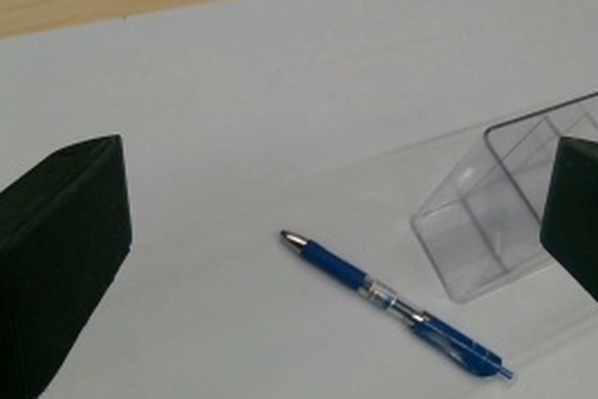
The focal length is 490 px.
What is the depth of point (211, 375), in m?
0.25
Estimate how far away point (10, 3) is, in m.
0.37
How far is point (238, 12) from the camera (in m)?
0.37
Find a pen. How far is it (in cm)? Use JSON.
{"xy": [395, 301], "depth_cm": 27.3}
